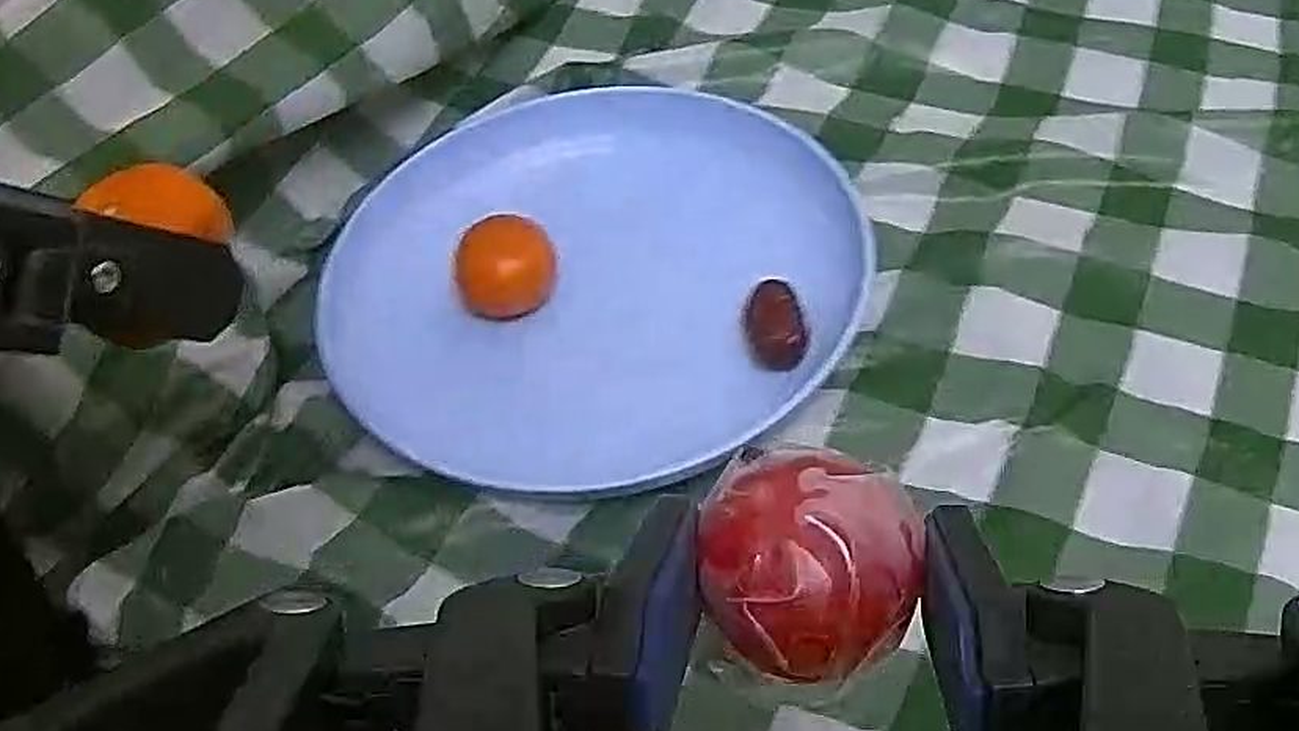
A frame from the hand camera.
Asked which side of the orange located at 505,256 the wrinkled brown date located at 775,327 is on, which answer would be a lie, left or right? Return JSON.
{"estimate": "left"}
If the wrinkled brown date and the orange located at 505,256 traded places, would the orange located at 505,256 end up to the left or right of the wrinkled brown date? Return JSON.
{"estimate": "right"}
